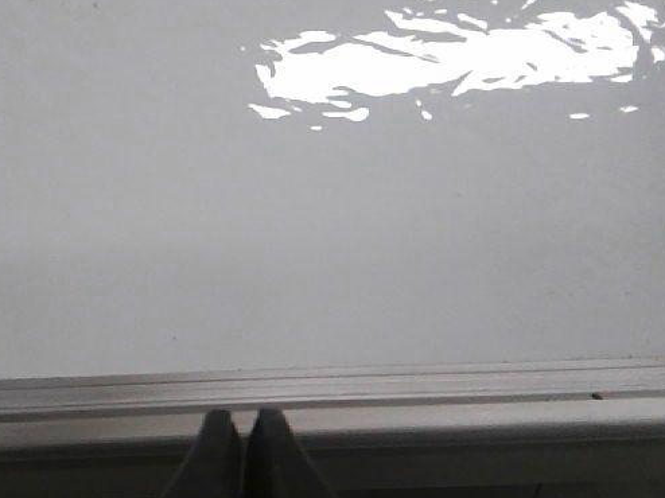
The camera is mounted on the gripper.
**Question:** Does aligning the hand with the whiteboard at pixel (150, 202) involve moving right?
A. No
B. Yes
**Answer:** A. No

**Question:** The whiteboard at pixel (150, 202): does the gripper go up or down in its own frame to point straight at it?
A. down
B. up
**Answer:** B. up

